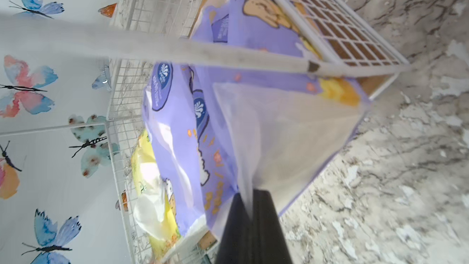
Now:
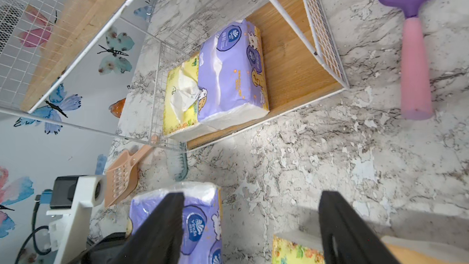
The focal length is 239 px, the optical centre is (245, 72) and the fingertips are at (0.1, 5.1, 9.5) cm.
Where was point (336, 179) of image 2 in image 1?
out of view
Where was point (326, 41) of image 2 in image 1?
out of view
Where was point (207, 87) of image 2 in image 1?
[169, 175]
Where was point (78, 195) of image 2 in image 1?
out of view
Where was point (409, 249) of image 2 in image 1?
out of view
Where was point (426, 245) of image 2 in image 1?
out of view
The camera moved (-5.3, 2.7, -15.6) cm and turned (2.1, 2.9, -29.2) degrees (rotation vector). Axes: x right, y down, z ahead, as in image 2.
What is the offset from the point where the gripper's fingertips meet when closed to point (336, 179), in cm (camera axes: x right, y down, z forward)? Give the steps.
Same point in image 1: out of view, so can't triangulate
Depth by eye ≈ 27.2 cm
Right of the camera ≈ 10.4 cm
Down from the camera ≈ 11.4 cm
From the fingertips = (right, down, depth) − fingertips = (10.4, 11.4, 27.2) − (0.1, 5.1, 9.5) = (10.3, 6.3, 17.7) cm
Would the fingertips close on that exact spot? no
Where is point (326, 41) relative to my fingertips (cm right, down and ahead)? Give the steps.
Same point in image 1: out of view, so can't triangulate
Depth by eye ≈ 29.4 cm
Right of the camera ≈ 10.0 cm
Down from the camera ≈ -3.5 cm
From the fingertips = (right, down, depth) − fingertips = (10.0, -3.5, 29.4) − (0.1, 5.1, 9.5) = (9.9, -8.6, 19.9) cm
Would the fingertips close on that exact spot? no
